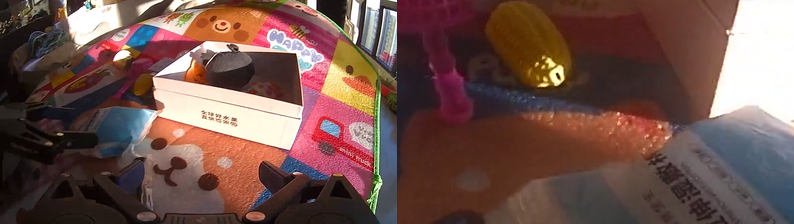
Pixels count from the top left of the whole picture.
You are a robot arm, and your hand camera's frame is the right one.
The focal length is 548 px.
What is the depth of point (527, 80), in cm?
27.2
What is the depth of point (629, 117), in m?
0.27
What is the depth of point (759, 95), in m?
0.27
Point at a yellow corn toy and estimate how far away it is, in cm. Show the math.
Position in the image: (528, 46)
Edge pixels: (503, 64), (556, 27)
Apparent span = sqrt((556 - 503)^2 + (64 - 27)^2) = 65 px
Actual span: about 3.4 cm
Distance from the camera = focal length * actual span / apparent span = 548 * 3.4 / 65 = 28.7 cm
